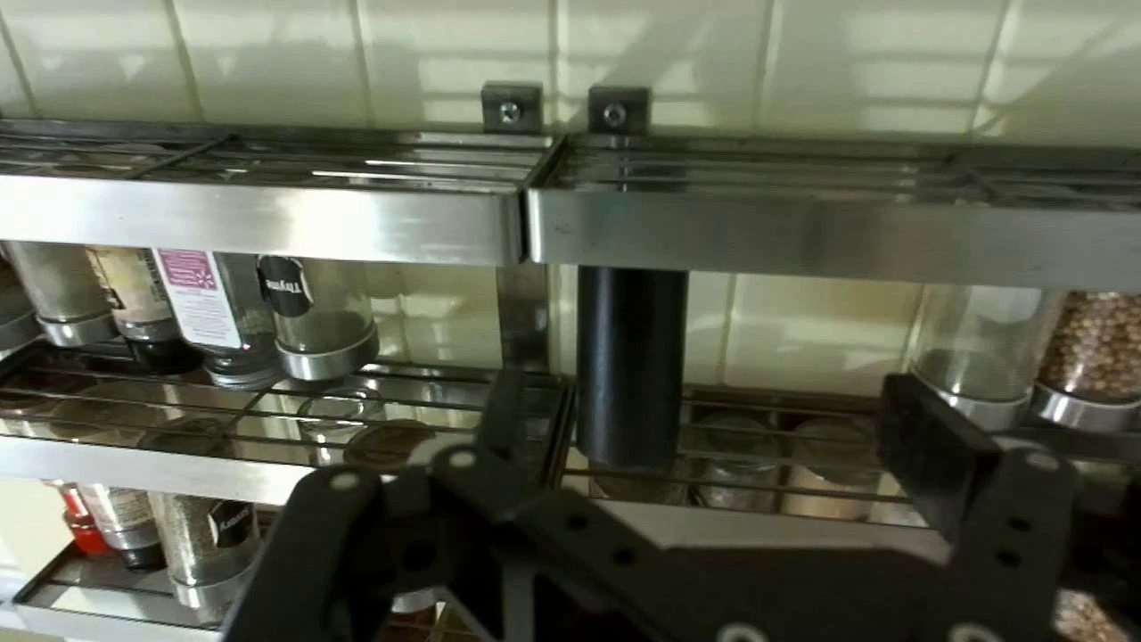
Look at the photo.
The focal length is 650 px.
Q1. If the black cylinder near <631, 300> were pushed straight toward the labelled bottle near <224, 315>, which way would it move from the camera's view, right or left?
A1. Left

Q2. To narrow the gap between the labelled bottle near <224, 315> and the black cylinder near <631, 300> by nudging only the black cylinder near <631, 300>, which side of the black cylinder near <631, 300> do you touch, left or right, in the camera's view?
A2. Right

